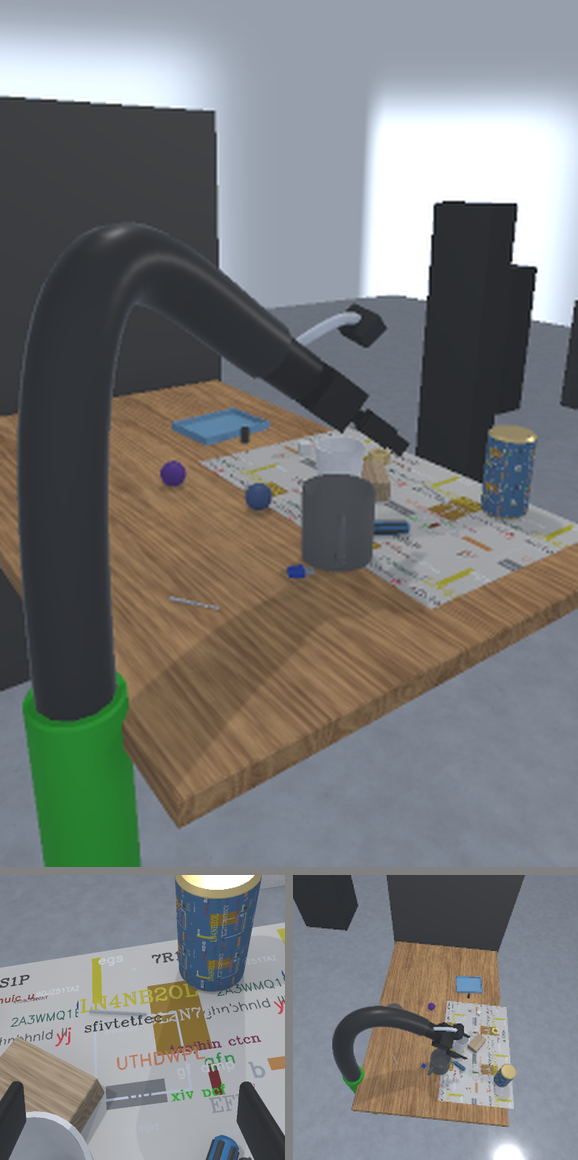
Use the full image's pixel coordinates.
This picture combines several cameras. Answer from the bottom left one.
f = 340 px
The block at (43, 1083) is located 14cm from the end effector's fingertips.
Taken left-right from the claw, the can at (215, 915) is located 6cm right.
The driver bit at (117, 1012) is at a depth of 33cm.
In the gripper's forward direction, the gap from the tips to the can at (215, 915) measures 13cm.
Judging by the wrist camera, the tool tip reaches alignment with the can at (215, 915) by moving up.
